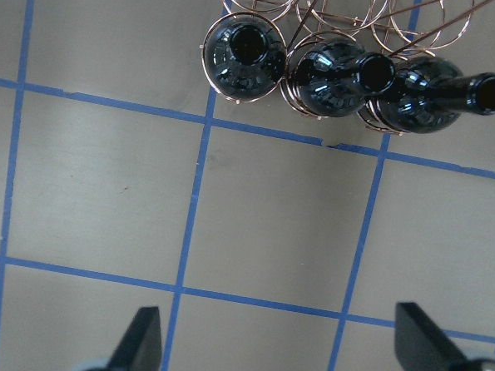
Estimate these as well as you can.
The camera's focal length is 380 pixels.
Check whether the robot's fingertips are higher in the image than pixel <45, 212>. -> No.
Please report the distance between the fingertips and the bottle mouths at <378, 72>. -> I'd put it at 175 mm.
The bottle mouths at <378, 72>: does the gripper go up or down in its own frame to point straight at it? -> Go up.
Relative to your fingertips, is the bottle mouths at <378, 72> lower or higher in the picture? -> In the picture, the bottle mouths at <378, 72> appears higher than the fingertips.
